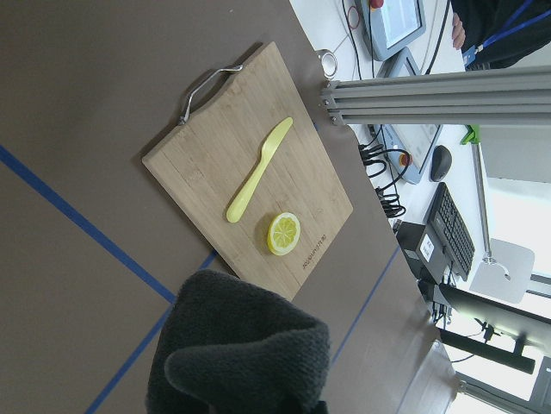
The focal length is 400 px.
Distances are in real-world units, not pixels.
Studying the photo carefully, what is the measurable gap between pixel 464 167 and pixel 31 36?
1.319m

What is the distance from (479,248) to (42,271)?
1625 millimetres

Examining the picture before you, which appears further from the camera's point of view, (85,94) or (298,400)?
(85,94)

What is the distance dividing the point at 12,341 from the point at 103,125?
0.734ft

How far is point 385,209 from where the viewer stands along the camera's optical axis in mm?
953

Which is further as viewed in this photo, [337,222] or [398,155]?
[398,155]

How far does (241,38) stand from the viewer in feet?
1.665

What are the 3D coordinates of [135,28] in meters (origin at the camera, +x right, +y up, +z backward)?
(-0.144, 0.186, -0.411)

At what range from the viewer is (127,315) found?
45.5 cm

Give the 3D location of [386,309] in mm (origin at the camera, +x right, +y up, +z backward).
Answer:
(251, -226, -906)

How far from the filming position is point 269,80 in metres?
0.532

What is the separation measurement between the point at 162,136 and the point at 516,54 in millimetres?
1433

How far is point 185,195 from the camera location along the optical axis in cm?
46.9

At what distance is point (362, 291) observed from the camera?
0.816 metres

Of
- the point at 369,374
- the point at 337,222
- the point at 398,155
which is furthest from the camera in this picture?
the point at 398,155

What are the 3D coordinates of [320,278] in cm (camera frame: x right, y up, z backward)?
(7.9, -12.1, -70.6)

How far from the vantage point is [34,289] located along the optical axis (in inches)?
15.02

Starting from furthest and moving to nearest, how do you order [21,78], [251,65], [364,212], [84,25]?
[364,212], [251,65], [84,25], [21,78]

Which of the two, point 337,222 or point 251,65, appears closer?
point 251,65

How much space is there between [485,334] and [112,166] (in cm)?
114.5

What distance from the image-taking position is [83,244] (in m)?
0.408

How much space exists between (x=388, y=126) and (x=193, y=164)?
1.975 feet

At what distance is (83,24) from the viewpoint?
1.235 feet
